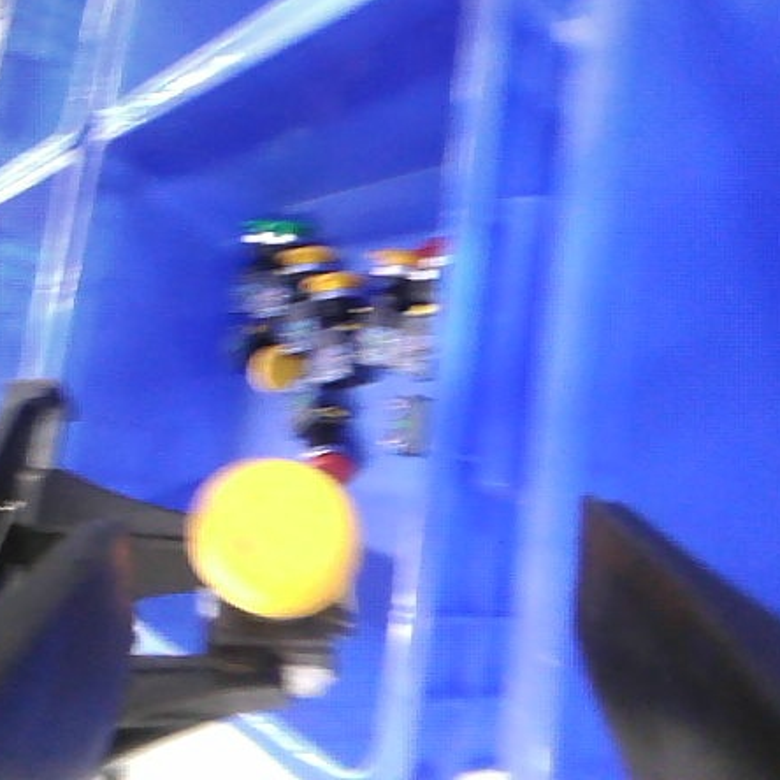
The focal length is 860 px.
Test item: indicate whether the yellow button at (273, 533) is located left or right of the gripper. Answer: left
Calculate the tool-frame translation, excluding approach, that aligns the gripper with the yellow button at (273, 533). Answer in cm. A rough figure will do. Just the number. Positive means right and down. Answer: [-2, 4]
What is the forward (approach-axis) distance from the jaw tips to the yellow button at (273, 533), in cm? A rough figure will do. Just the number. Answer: 7
